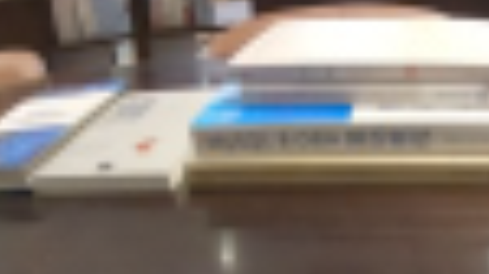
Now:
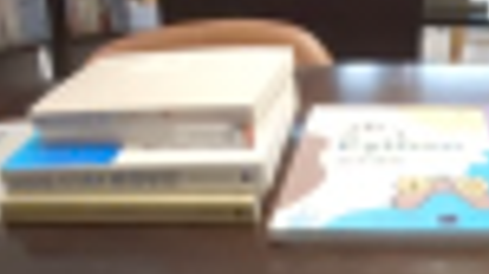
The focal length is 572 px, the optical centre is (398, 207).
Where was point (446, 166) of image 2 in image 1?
out of view
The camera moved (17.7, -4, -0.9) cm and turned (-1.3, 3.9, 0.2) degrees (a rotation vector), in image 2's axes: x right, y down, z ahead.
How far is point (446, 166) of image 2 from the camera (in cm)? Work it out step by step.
In image 1: out of view, so can't triangulate
Estimated depth: about 52.1 cm
